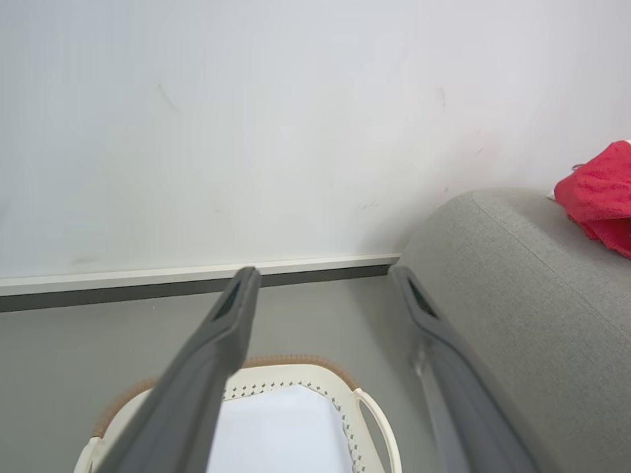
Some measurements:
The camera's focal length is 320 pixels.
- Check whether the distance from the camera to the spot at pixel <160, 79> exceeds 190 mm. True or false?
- True
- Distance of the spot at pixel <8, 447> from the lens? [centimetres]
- ~37.2 cm
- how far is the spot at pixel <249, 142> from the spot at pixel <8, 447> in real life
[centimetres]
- ~51.3 cm
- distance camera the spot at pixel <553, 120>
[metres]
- ~0.684 m
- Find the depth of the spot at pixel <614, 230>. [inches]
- ~16.2 in
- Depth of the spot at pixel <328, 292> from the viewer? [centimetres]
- ~73.5 cm
